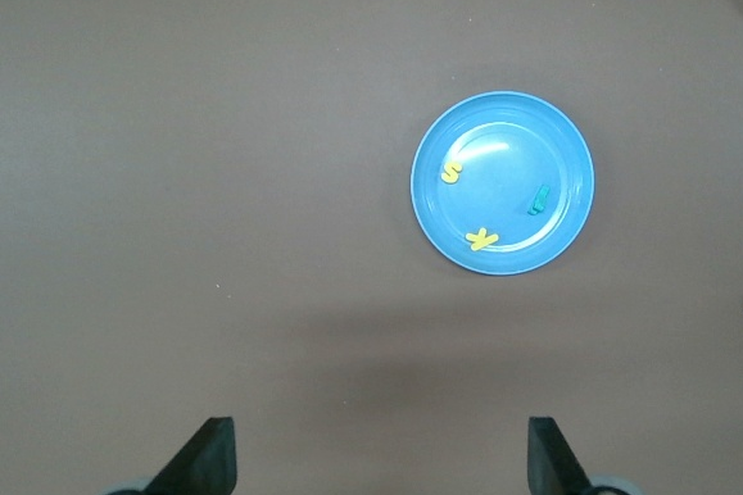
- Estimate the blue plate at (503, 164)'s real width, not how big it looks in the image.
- roughly 19.7 centimeters
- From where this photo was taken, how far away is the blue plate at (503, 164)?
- roughly 55.2 centimeters
